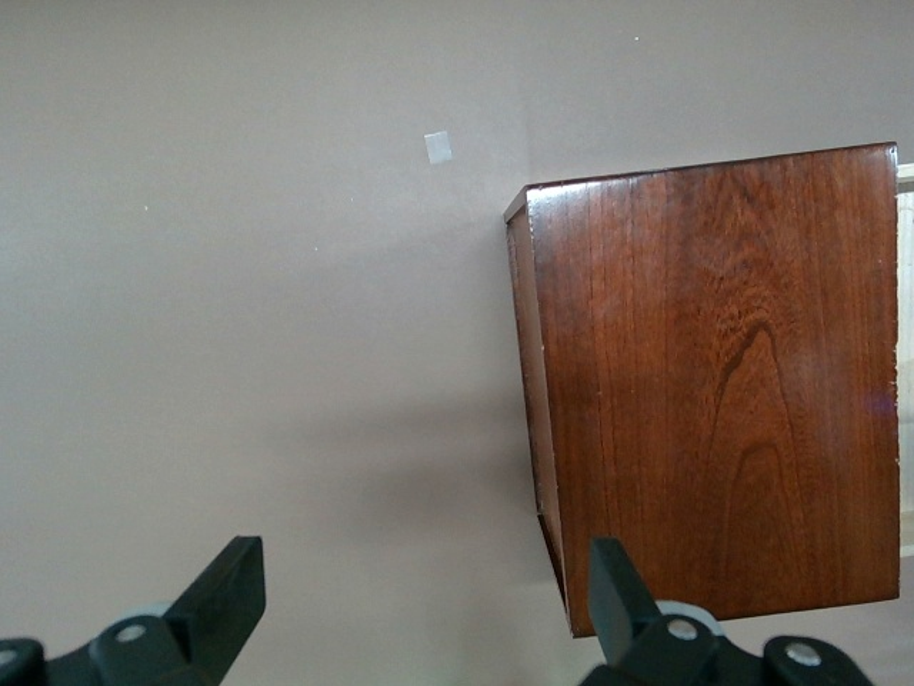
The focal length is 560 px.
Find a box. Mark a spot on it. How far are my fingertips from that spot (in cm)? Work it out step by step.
Where the fingertips would meet: pixel (426, 558), depth: about 16.4 cm
Box: pixel (714, 388), depth: about 40.0 cm
Forward = object depth - fingertip depth = 40.0 - 16.4 = 23.6 cm
Right of the fingertips: about 19.4 cm
Down from the fingertips: about -3.4 cm
Straight-line distance = sqrt(forward^2 + right^2 + down^2) = sqrt(23.6^2 + 19.4^2 + (-3.4)^2) = 30.7 cm
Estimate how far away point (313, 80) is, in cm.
56.3
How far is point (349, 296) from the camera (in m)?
0.60
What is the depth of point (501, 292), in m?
0.60
